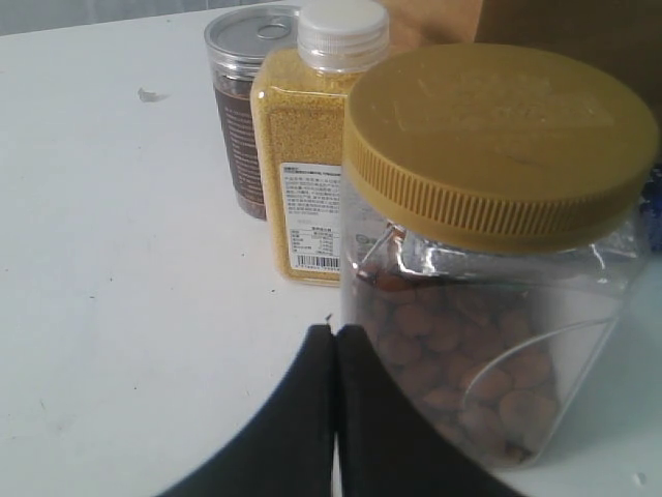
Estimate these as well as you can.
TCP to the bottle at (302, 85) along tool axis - 12.8 cm
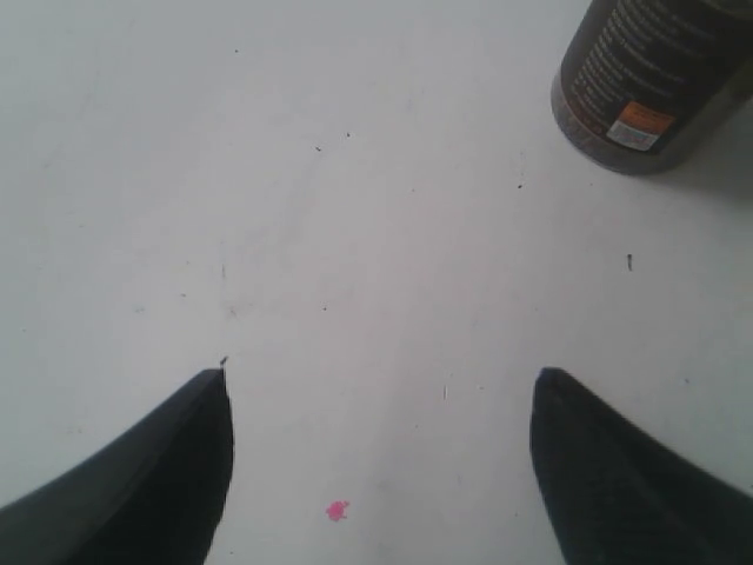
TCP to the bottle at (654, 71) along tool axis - 11.5 cm
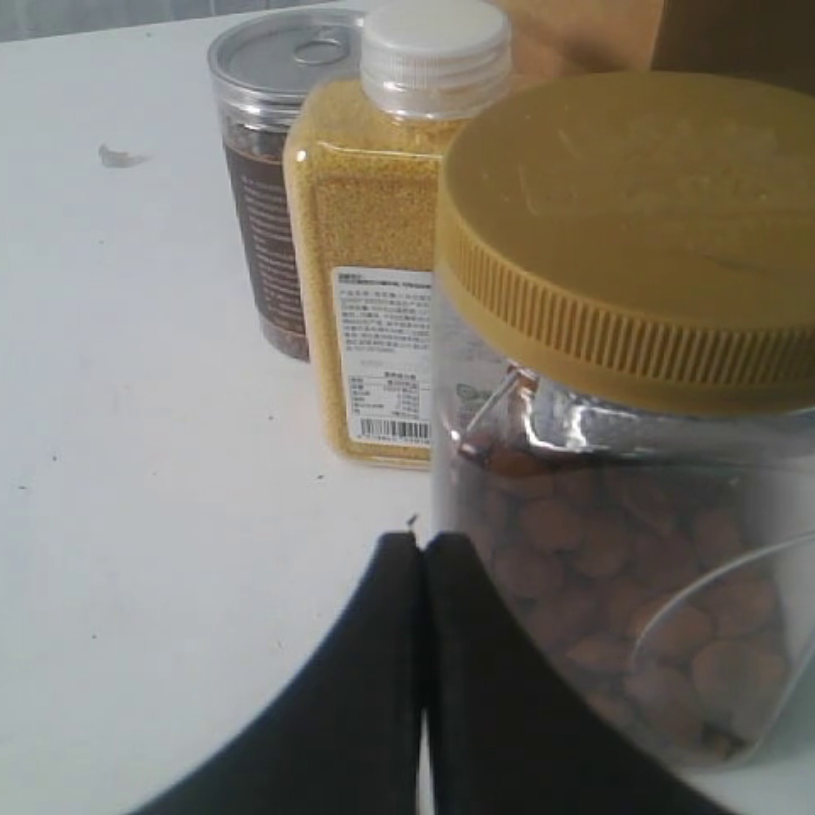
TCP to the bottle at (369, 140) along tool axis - 12.8 cm
